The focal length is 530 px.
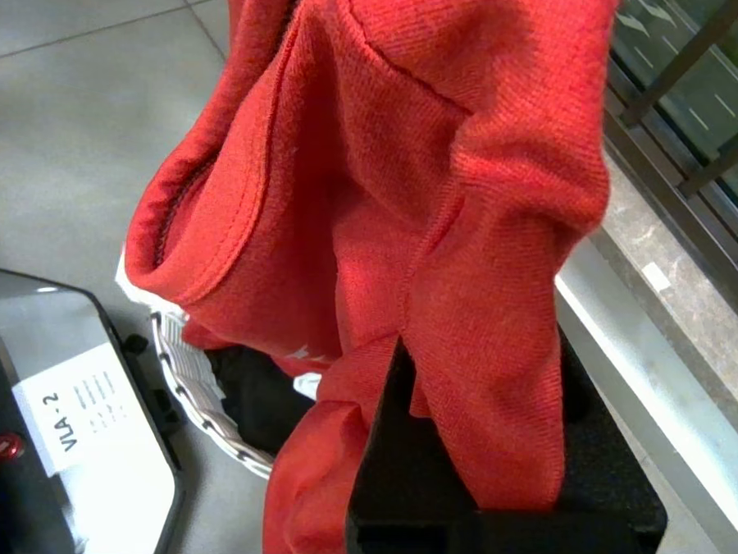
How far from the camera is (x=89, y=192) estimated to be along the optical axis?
0.880m

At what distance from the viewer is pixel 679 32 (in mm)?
621

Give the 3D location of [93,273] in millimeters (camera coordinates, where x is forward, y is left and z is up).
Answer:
(833, 404, 5)

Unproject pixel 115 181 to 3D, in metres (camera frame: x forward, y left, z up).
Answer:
(0.890, 0.399, 0.151)

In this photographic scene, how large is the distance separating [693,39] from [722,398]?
0.446 m

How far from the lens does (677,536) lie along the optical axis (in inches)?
31.08

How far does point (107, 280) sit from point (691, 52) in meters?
0.847

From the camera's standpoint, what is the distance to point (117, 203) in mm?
876

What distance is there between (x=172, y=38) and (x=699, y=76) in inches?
34.21

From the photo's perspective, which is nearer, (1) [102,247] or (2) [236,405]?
(2) [236,405]

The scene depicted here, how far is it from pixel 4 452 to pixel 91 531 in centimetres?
11.6

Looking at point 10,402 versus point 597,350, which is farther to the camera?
point 597,350

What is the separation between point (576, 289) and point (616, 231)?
0.162 m

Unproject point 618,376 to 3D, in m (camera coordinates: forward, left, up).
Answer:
(0.811, -0.398, -0.158)

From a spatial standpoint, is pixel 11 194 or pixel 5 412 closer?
pixel 5 412

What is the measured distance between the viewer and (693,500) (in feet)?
2.571

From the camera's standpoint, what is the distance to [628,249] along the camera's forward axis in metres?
0.667

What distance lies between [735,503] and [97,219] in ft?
3.448

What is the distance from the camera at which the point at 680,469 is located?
30.77 inches

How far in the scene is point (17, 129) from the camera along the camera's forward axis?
2.985 ft

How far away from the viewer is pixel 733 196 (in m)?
0.626
